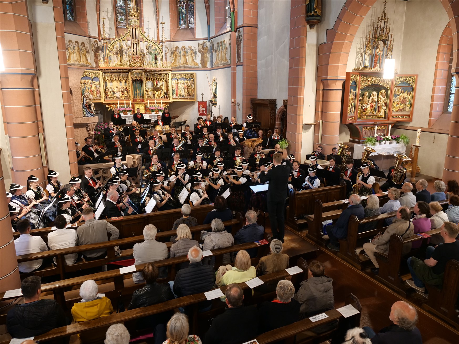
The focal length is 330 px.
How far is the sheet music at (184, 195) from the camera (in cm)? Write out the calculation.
Endpoints: (186, 189), (179, 202)
Actual size ≈ 32.5 cm
Size in pixels = √((186 - 179)² + (202 - 189)²) = 15 px
Distance = focal length × actual size / size in pixels = 330 × 32.5 / 15 = 715.0 cm
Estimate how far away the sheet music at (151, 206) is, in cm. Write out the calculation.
Endpoints: (154, 199), (146, 212)
Actual size ≈ 31.9 cm
Size in pixels = √((154 - 146)² + (212 - 199)²) = 15 px
Distance = focal length × actual size / size in pixels = 330 × 31.9 / 15 = 701.8 cm
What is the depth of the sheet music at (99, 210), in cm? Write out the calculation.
Endpoints: (103, 202), (95, 218)
Actual size ≈ 35.7 cm
Size in pixels = √((103 - 95)² + (218 - 202)²) = 18 px
Distance = focal length × actual size / size in pixels = 330 × 35.7 / 18 = 654.5 cm
